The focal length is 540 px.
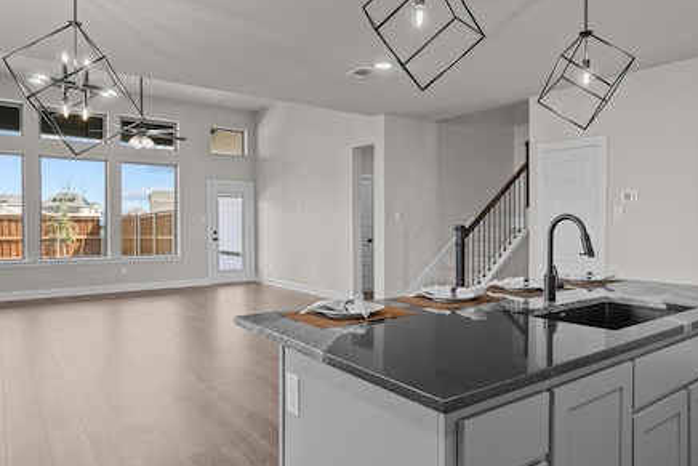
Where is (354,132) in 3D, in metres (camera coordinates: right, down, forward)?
(0.10, -1.50, 8.00)

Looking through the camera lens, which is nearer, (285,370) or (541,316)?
(285,370)

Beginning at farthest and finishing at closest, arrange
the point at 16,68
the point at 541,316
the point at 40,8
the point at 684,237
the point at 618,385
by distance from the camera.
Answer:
the point at 16,68 → the point at 684,237 → the point at 40,8 → the point at 541,316 → the point at 618,385

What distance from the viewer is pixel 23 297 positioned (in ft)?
28.5

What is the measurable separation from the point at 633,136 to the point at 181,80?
4.49m

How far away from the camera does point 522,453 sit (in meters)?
1.27

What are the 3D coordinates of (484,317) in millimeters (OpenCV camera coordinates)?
(501, 313, 1944)

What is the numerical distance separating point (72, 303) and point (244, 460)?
6490 mm

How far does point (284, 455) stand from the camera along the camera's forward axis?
1726 mm

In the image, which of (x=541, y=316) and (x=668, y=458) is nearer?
(x=668, y=458)

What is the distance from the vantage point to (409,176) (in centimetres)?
746

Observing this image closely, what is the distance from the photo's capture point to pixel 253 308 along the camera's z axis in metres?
7.63

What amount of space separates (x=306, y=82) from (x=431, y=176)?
9.18 ft

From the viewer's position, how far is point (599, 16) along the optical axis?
361 cm

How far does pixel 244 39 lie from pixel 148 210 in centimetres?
635

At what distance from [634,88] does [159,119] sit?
7852mm

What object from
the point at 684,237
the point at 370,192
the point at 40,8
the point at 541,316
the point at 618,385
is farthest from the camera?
the point at 370,192

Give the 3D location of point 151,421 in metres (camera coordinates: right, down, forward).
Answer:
(-1.21, 1.17, 3.39)

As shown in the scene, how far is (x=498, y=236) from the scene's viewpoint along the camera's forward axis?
7.31 metres

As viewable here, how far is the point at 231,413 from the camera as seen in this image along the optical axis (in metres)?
3.49

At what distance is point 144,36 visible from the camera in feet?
14.0

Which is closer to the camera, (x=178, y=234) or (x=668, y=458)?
(x=668, y=458)

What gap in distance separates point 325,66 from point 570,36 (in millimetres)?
2150
